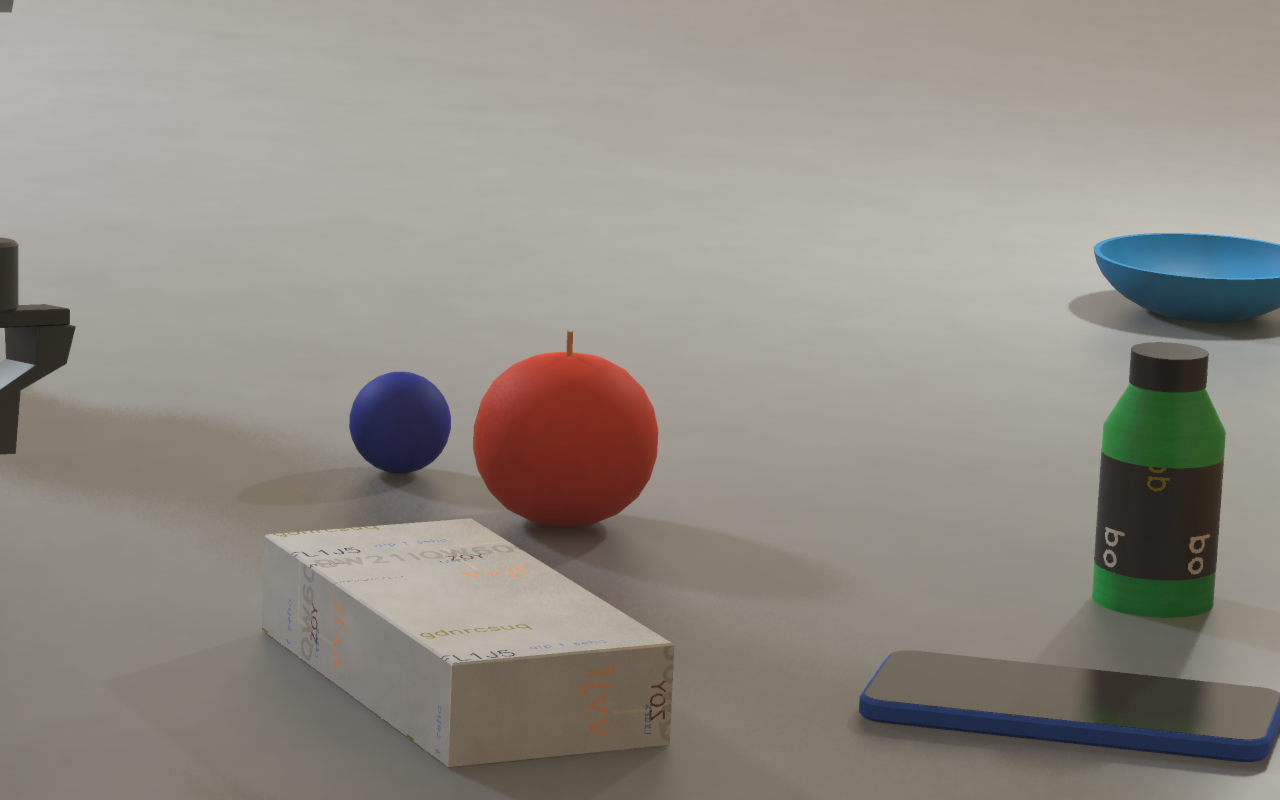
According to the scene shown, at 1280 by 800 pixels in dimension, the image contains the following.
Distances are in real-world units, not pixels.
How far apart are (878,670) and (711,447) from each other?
0.36m

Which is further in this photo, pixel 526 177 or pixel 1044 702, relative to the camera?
pixel 526 177

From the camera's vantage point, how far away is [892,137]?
9.558ft

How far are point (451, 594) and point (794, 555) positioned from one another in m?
0.25

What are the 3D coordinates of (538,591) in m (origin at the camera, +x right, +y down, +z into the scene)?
(-0.036, 0.069, 1.784)

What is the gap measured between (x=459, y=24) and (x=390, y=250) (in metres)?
0.73

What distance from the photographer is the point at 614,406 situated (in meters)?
1.99

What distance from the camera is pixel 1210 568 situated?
1.93 metres

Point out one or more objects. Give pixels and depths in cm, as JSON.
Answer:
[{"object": "ball", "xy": [400, 422], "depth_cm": 206.9}, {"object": "box", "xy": [467, 642], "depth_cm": 171.7}]

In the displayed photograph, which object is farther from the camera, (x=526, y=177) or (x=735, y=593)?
(x=526, y=177)

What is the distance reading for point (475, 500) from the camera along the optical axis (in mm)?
2055

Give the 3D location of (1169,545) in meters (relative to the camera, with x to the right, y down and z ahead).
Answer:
(0.204, 0.056, 1.919)

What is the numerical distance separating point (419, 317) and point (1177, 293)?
14.57 inches

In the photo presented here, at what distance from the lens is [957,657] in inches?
72.06

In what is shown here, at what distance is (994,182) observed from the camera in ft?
9.15

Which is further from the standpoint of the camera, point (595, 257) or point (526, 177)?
point (526, 177)

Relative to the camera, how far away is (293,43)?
10.321ft

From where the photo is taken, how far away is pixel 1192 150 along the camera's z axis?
2.91 metres
